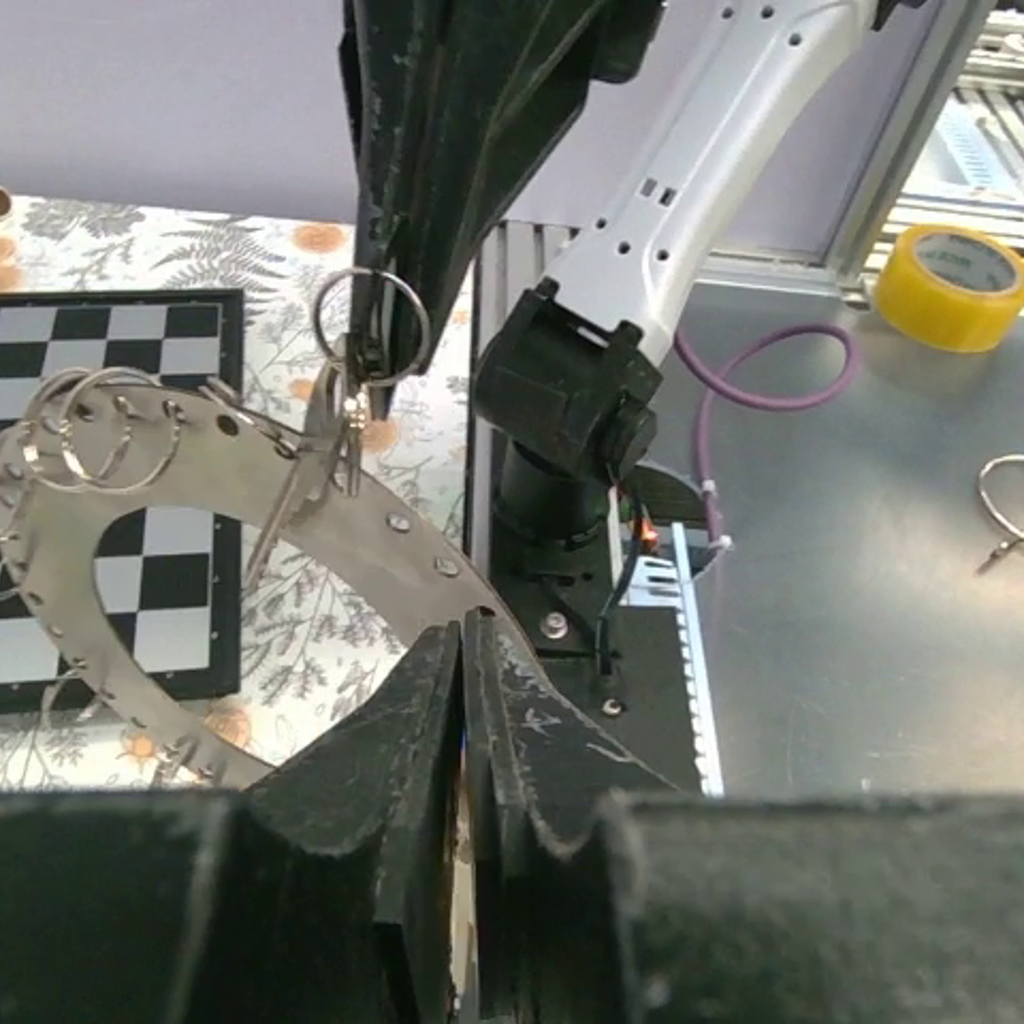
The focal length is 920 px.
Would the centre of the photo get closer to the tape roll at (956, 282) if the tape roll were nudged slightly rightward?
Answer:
no
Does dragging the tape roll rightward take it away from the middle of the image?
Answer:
yes
